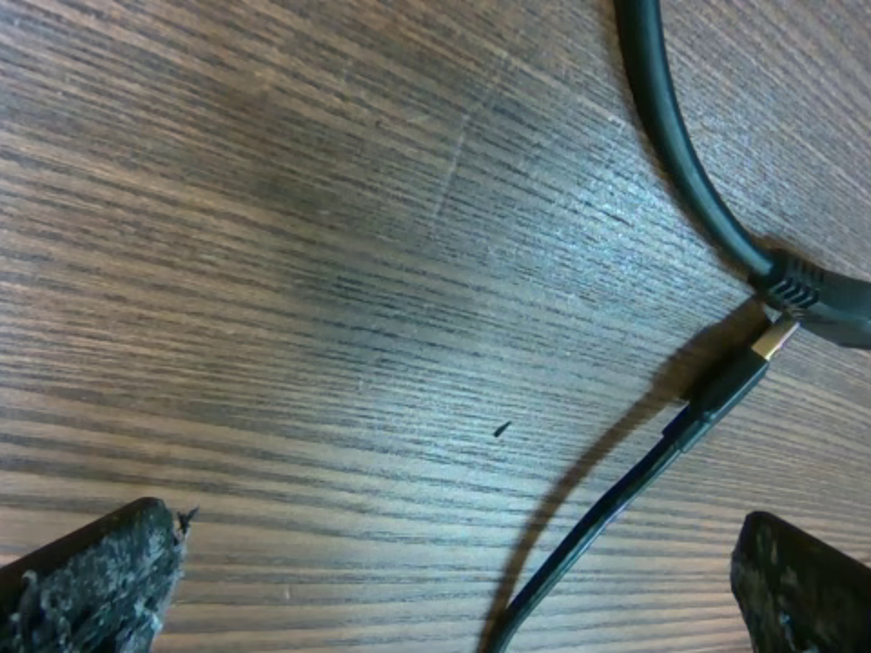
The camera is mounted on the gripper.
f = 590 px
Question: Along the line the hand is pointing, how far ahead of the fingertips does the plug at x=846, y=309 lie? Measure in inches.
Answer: 1.9

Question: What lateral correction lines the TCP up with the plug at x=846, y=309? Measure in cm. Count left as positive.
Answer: -8.6

